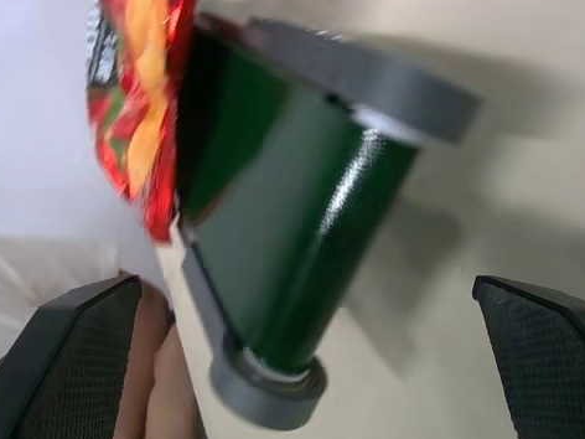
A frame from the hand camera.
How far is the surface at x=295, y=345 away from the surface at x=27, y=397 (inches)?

2.6 in

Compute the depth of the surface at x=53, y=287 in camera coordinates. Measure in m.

0.688 m

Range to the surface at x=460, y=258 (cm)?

15.8 cm

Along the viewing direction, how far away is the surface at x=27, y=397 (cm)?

5.7 cm

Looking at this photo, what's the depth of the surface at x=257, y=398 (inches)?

4.4 in

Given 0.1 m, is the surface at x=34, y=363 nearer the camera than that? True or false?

true

